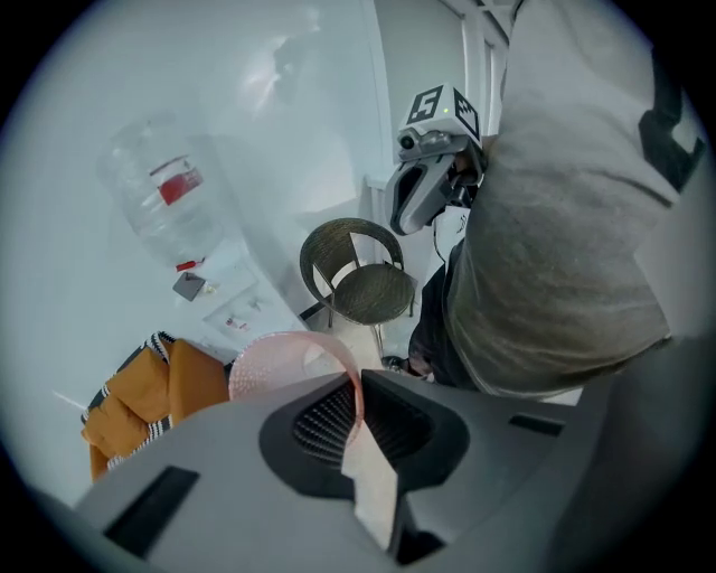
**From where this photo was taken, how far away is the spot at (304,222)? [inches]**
33.4 in.

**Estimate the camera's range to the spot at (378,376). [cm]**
9.5 cm.

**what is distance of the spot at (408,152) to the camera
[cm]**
18.1 cm.

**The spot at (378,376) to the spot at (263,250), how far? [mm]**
882 mm.

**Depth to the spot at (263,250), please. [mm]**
783 mm.

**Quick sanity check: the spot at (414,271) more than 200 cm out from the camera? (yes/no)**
No.

